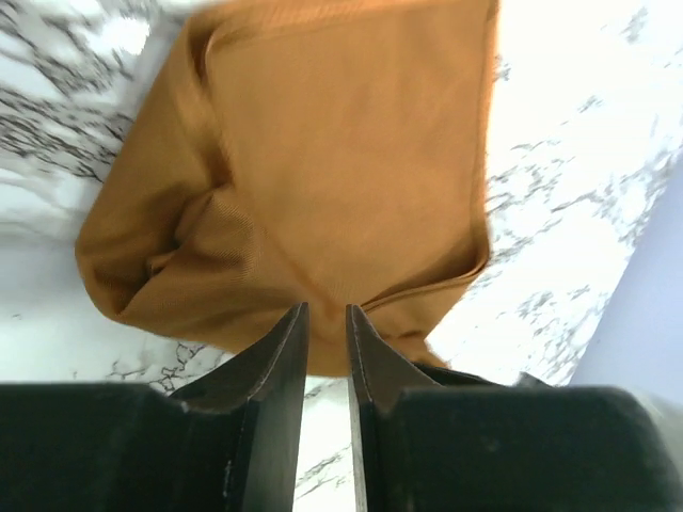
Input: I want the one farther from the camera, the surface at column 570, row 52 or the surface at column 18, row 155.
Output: The surface at column 570, row 52.
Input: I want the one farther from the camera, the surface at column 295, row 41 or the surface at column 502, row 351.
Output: The surface at column 502, row 351.
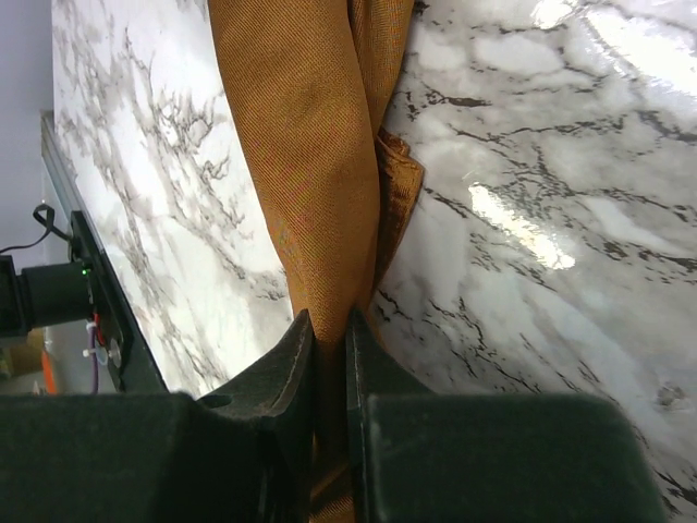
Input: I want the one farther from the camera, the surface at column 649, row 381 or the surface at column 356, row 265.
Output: The surface at column 356, row 265.
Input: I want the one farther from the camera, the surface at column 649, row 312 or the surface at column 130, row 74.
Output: The surface at column 130, row 74.
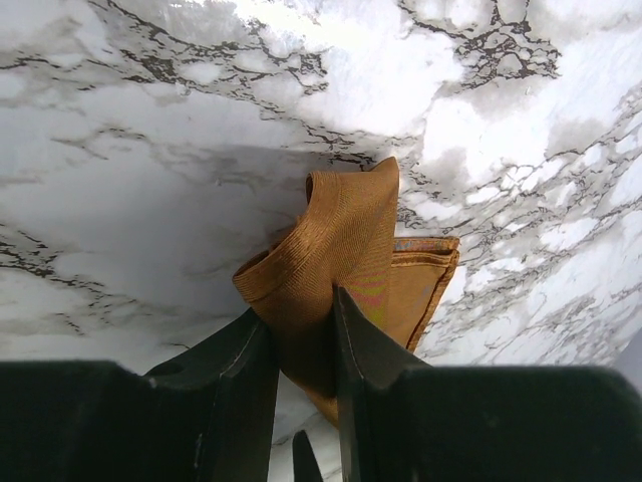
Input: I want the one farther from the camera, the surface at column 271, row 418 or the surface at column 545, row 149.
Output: The surface at column 545, row 149.
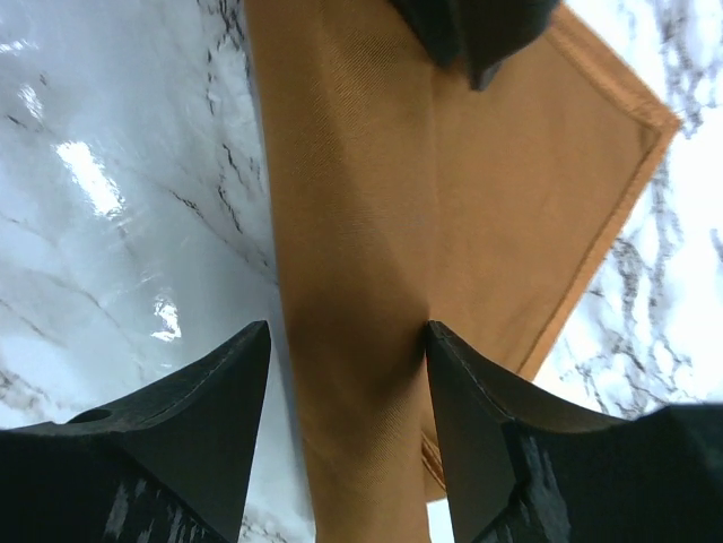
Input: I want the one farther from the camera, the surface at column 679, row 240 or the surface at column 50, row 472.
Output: The surface at column 679, row 240.
